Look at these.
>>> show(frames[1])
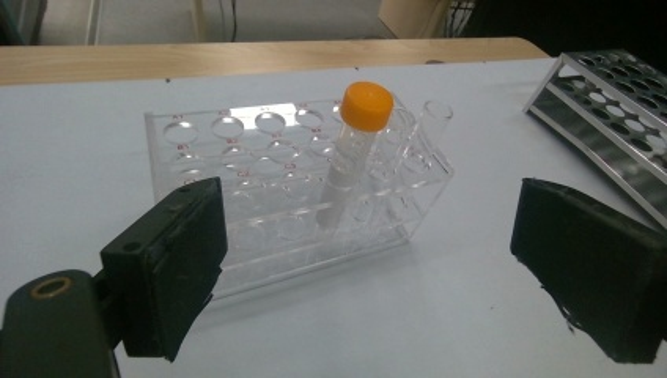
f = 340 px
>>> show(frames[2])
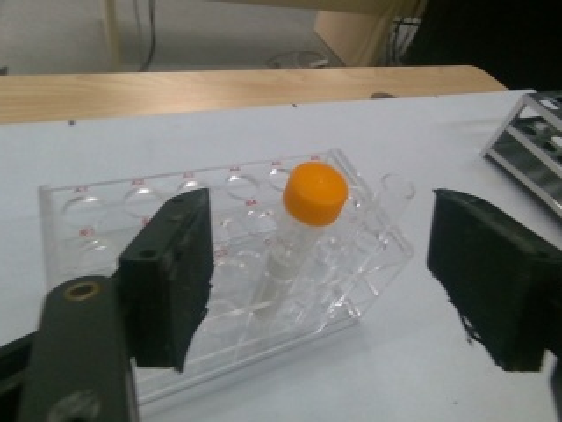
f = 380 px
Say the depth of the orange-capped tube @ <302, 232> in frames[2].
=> Relative to the camera, the orange-capped tube @ <302, 232> in frames[2] sits at a depth of 13.5 cm.
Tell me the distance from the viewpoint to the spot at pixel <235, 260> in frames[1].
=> From the look of it, the spot at pixel <235, 260> in frames[1] is 19.1 cm from the camera.
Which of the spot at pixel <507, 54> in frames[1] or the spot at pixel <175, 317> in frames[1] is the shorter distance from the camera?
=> Of the spot at pixel <507, 54> in frames[1] and the spot at pixel <175, 317> in frames[1], the shallower in depth is the spot at pixel <175, 317> in frames[1].
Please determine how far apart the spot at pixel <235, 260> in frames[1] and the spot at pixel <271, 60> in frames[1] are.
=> The distance of the spot at pixel <235, 260> in frames[1] from the spot at pixel <271, 60> in frames[1] is about 29.2 cm.
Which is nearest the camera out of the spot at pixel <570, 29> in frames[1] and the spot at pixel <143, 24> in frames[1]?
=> For the spot at pixel <570, 29> in frames[1] versus the spot at pixel <143, 24> in frames[1], closer to the camera is the spot at pixel <570, 29> in frames[1].
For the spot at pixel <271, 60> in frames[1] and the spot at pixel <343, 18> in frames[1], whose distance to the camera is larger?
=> Seen from the camera, of the spot at pixel <271, 60> in frames[1] and the spot at pixel <343, 18> in frames[1] the further one is the spot at pixel <343, 18> in frames[1].
